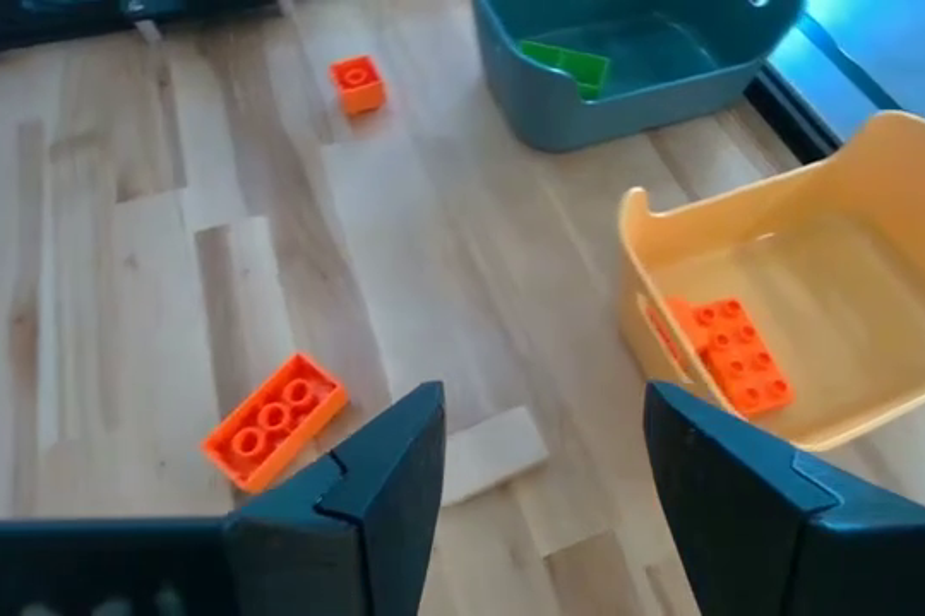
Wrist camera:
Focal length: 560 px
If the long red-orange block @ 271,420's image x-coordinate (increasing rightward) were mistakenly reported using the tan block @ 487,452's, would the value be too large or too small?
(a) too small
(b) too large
b
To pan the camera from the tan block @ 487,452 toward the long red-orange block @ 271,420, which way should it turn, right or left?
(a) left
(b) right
a
